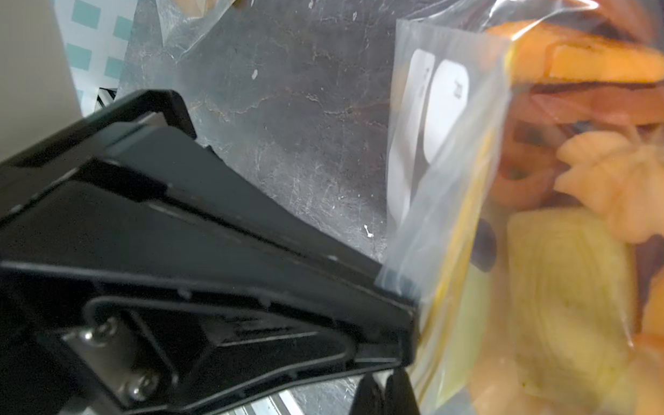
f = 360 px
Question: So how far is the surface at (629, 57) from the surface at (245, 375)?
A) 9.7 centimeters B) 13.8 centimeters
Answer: B) 13.8 centimeters

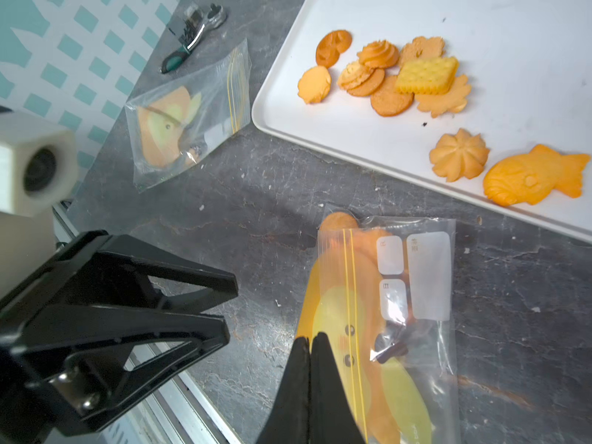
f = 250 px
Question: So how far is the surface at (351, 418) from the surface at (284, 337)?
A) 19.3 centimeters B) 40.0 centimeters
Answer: A) 19.3 centimeters

